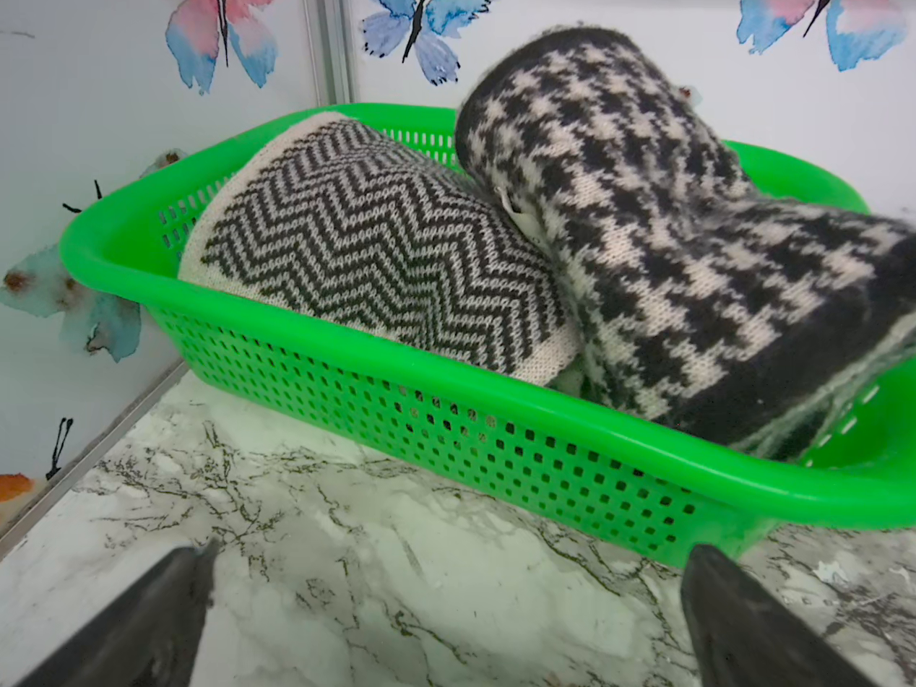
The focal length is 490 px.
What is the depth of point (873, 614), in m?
0.19
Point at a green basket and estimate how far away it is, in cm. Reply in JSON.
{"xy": [578, 438], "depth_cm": 14.2}
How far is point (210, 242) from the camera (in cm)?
27.1
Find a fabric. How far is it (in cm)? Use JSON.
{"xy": [746, 303], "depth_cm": 15.8}
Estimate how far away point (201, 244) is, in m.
0.27
